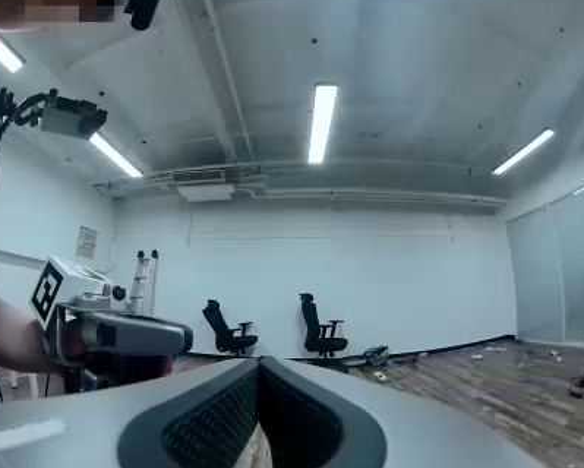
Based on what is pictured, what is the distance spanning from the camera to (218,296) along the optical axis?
3717 mm

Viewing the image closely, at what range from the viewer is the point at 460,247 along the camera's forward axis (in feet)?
13.416

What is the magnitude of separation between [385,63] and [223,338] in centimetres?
445.2

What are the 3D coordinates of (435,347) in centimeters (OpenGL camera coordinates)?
(274.7, -204.5, -355.3)

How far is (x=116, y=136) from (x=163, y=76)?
132.9 centimetres

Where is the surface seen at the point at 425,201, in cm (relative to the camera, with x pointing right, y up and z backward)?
(256.5, 65.2, -403.2)

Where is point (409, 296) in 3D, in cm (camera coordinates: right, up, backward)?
(216.8, -110.0, -380.5)

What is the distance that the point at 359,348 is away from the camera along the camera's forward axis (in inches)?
139.22

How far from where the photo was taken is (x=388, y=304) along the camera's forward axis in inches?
147.88

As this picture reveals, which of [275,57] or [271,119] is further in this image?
[271,119]

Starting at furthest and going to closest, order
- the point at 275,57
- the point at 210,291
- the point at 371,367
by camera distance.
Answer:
1. the point at 210,291
2. the point at 371,367
3. the point at 275,57

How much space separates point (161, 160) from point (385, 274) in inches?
180.79

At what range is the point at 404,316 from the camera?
3.702m

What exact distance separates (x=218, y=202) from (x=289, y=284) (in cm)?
211.0

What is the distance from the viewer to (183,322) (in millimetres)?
3555

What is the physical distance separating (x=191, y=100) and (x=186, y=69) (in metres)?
0.499

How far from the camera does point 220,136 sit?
3087 mm

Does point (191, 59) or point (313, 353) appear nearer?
point (191, 59)

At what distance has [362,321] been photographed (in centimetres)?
367.0

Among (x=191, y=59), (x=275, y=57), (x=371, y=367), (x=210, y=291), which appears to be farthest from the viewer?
(x=210, y=291)

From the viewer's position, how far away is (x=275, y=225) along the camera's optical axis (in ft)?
13.522

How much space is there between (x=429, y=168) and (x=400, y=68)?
8.258 feet
